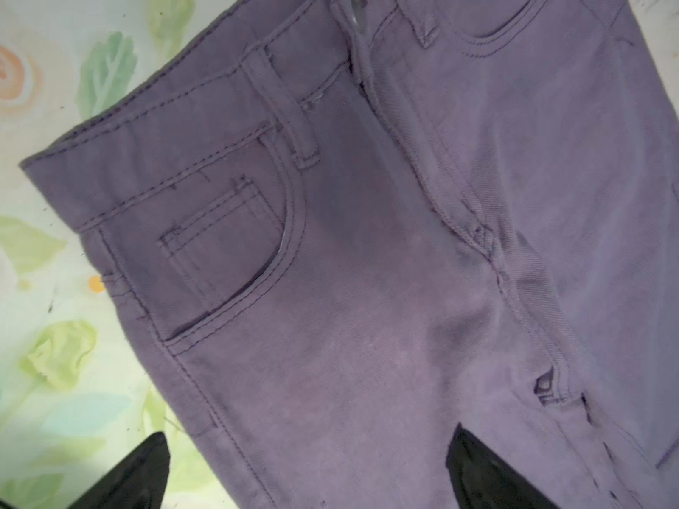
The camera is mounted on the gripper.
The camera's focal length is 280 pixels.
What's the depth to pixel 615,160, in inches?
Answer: approximately 9.7 in
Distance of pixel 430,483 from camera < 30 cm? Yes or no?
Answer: yes
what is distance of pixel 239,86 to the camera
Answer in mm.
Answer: approximately 149 mm
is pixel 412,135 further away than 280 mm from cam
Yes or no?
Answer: no
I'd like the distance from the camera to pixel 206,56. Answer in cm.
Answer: approximately 14.3 cm
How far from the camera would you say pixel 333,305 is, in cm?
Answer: approximately 17.3 cm
